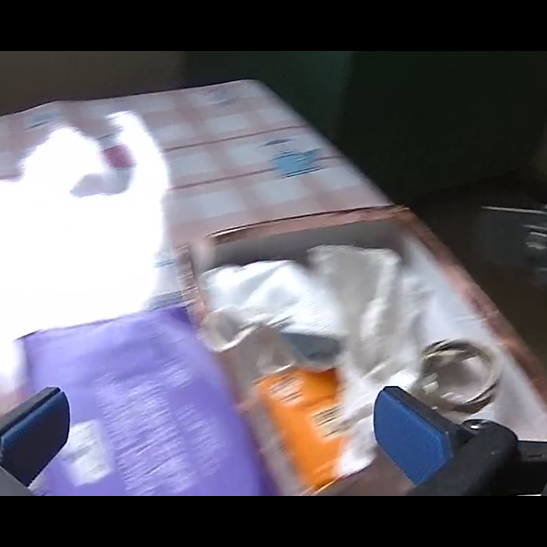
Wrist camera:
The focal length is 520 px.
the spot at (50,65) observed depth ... 99.8 centimeters
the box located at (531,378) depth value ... 31.3 centimeters
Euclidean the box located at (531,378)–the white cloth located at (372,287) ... 14.2 centimeters
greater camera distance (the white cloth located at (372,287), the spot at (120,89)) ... the spot at (120,89)
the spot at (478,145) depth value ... 105.9 centimeters
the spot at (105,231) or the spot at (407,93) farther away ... the spot at (407,93)
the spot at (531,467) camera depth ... 9.0 centimeters
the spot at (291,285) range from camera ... 30.0 centimeters
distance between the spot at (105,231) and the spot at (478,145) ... 92.3 centimeters
